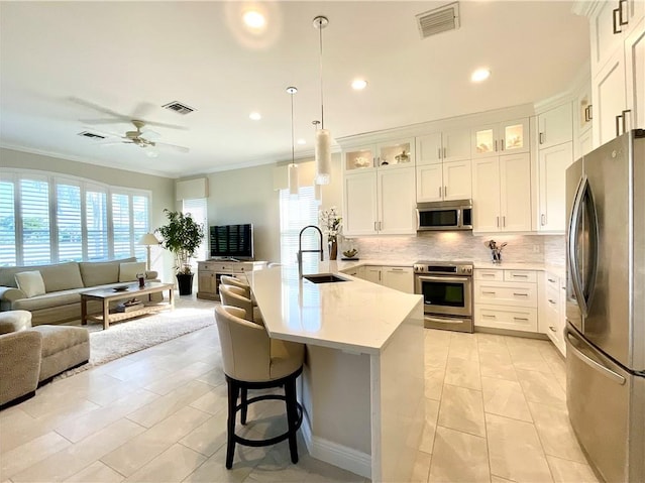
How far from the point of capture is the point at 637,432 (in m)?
1.32

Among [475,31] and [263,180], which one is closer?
[475,31]

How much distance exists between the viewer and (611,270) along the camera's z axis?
1.45m

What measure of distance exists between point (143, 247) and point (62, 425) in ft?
17.9

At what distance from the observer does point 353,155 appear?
499 centimetres

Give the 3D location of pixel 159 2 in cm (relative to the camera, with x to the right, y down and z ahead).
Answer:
(-111, -163, 195)

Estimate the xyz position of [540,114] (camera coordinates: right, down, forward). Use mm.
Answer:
(2747, -1603, 3628)

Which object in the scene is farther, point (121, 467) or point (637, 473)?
point (121, 467)

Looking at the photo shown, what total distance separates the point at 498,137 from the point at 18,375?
18.8 feet

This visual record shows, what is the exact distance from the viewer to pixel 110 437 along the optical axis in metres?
1.96

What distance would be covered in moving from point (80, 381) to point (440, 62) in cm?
454

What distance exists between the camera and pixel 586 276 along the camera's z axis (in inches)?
64.4

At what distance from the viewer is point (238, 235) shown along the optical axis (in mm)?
6317

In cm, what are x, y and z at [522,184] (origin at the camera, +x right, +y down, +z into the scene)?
(264, -76, 380)

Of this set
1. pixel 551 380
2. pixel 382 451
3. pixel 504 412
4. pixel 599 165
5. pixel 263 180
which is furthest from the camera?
pixel 263 180

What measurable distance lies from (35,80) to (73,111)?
774mm

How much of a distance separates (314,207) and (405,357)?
4428 millimetres

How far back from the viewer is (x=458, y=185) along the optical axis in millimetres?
4129

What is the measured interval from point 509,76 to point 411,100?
3.25 ft

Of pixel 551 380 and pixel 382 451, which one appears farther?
pixel 551 380

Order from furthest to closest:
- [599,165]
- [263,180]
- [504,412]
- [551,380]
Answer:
1. [263,180]
2. [551,380]
3. [504,412]
4. [599,165]

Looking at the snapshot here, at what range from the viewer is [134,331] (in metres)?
4.12

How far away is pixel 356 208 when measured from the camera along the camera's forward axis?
15.9ft
